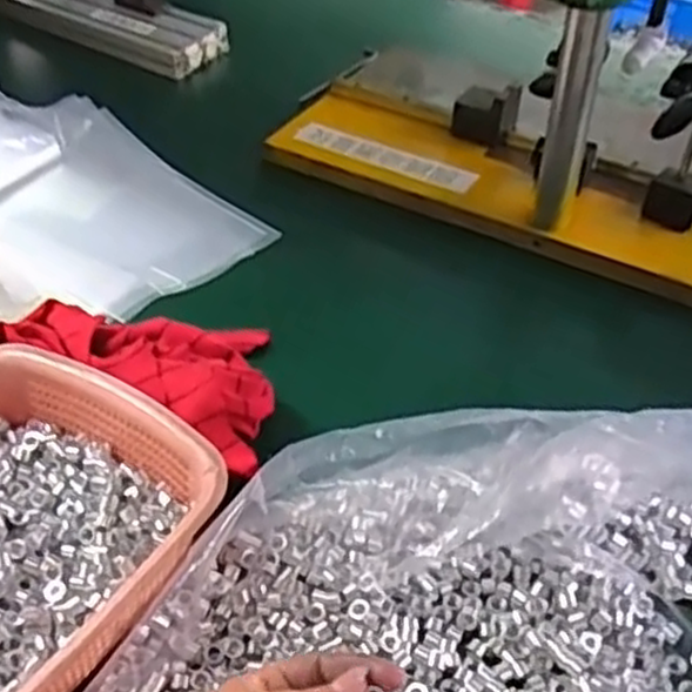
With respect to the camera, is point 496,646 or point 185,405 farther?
point 185,405

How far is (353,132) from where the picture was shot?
92.6cm

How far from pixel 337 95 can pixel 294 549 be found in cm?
57.5

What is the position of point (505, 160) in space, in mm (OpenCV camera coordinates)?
(148, -172, 896)

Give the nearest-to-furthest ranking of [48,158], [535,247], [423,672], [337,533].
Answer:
[423,672] < [337,533] < [535,247] < [48,158]

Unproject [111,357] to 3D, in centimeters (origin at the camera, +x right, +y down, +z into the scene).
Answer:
(-17.2, 0.8, 63.9)

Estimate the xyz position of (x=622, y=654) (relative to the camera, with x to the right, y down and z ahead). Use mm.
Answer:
(157, 177, 505)

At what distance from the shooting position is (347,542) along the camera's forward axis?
539mm

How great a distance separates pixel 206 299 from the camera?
3.359 feet

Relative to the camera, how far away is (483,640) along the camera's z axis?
0.51 metres

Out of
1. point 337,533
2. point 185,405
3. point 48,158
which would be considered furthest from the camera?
point 48,158

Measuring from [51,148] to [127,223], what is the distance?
0.563 ft

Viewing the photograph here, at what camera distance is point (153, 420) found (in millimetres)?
545

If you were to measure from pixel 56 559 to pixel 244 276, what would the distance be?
1.813 ft

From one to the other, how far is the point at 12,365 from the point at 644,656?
0.44 m

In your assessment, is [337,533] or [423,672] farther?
[337,533]

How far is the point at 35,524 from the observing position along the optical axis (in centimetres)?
54.0

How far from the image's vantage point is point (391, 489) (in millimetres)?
561

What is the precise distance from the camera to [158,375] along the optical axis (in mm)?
616

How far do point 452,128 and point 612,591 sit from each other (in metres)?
0.52

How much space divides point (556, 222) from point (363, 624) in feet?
1.39

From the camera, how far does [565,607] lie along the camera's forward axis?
51.7 cm
